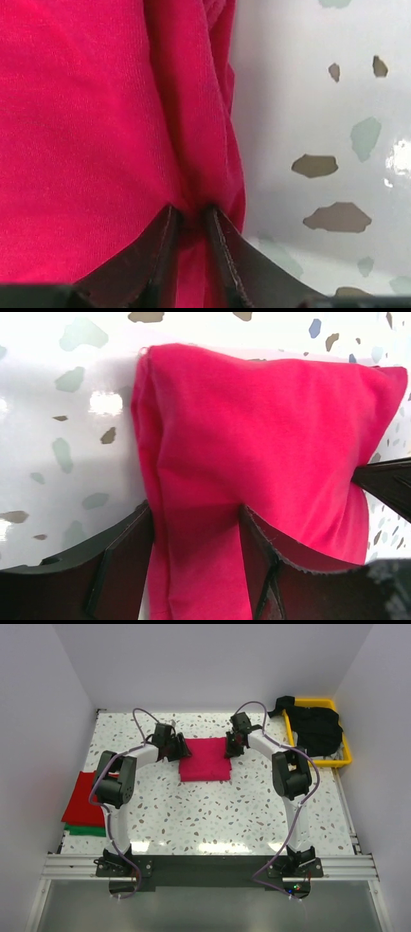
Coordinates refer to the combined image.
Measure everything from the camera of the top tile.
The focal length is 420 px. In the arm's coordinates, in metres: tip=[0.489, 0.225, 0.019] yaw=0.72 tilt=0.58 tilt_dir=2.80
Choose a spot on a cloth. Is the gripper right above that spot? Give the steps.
Cloth: at (7, 94)
Spot straight below the gripper: (190, 214)
Gap right in the image ≈ -0.062 m
Gap up in the image ≈ 0.041 m
Image right, in the arm's axes = (cos(yaw), sin(yaw)) = (cos(0.72), sin(0.72)) = (0.752, 0.659)
Image up, in the arm's axes = (-sin(yaw), cos(yaw)) = (-0.659, 0.752)
Move = gap right × image right + gap up × image up = -0.062 × (0.752, 0.659) + 0.041 × (-0.659, 0.752) = (-0.074, -0.010) m
New position = tip + move = (0.489, 0.225) + (-0.074, -0.010) = (0.415, 0.215) m
Length of the move = √((-0.074)² + (-0.010)²) = 0.075 m
Lined up (within 0.02 m)? 0.075 ≥ 0.02, so no
